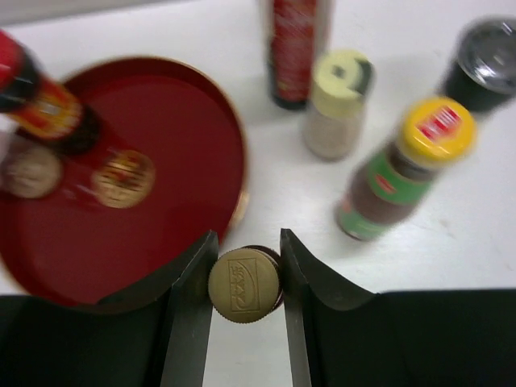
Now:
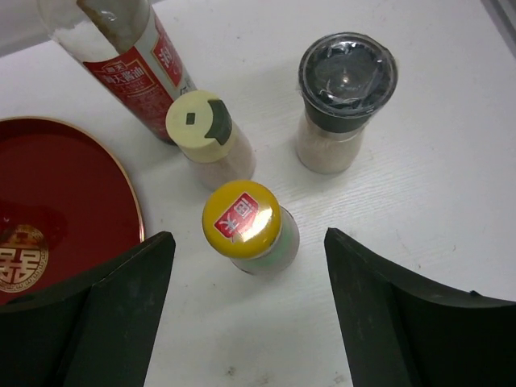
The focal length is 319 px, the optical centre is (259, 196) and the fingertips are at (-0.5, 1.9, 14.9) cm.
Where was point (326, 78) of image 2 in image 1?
[485, 53]
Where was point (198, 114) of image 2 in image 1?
[345, 69]
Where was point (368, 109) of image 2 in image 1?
[508, 90]
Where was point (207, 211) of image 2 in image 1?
[408, 114]
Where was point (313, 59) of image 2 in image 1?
[477, 36]
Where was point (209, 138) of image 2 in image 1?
[352, 91]
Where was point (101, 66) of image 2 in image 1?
[283, 4]
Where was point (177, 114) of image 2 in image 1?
[325, 65]
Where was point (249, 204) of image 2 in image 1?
[450, 116]
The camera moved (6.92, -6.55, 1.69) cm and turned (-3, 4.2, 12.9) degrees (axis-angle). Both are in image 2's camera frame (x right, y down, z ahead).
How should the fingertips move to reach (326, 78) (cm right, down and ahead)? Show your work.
In image 1: (485, 53)
Lens distortion: small
With the camera's turn undone = (485, 53) rotated by (3, -4.2, -12.9) degrees = (419, -5)
Parallax in x = 419 - 326 = 93 px
Pixels from centre = 419 - 259 = 160 px
Depth = (focal length · move right - pixels from centre · move ahead) / parallax = (319 · 6.92 - 160 · 1.69) / 93 = (2207.48 - 270.4) / 93 = 1937.08 / 93 = 20.8 cm
Right of the camera = (x - centre x) · depth / focal length = (326 - 259) · 20.8 / 319 = 4.4 cm
Down from the camera = (y - centre y) · depth / focal length = (78 - 196) · 20.8 / 319 = -7.7 cm
From the fingertips = (right, down, depth) - fingertips = (4.4, -7.7, 20.8) - (-0.5, 1.9, 14.9) = (4.9, -9.6, 5.9) cm
Is that point where the fingertips would close? no
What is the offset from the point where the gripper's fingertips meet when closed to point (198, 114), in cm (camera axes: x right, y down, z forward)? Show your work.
In image 1: (345, 69)
Lens distortion: small
With the camera's turn undone = (345, 69) rotated by (3, -4.2, -12.9) degrees = (290, 38)
Parallax in x = 290 - 198 = 92 px
Pixels from centre = 290 - 259 = 31 px
Depth = (focal length · move right - pixels from centre · move ahead) / parallax = (319 · 6.92 - 31 · 1.69) / 92 = (2207.48 - 52.39) / 92 = 2155.09 / 92 = 23.4 cm
Right of the camera = (x - centre x) · depth / focal length = (198 - 259) · 23.4 / 319 = -4.5 cm
Down from the camera = (y - centre y) · depth / focal length = (114 - 196) · 23.4 / 319 = -6.0 cm
From the fingertips = (right, down, depth) - fingertips = (-4.5, -6.0, 23.4) - (-0.5, 1.9, 14.9) = (-4.0, -7.9, 8.5) cm
Is that point where the fingertips would close? no
